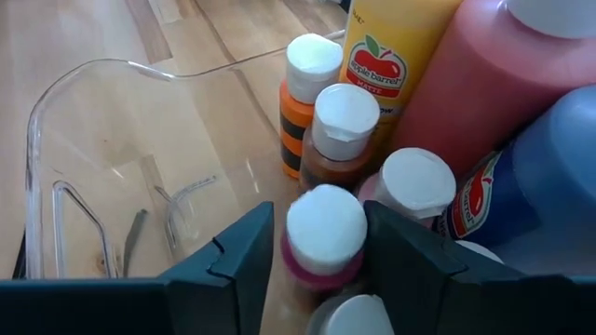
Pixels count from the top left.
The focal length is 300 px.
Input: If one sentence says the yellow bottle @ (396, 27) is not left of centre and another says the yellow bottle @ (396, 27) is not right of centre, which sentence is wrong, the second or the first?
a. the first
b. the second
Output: b
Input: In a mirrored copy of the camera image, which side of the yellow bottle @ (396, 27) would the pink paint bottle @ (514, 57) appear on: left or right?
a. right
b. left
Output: b
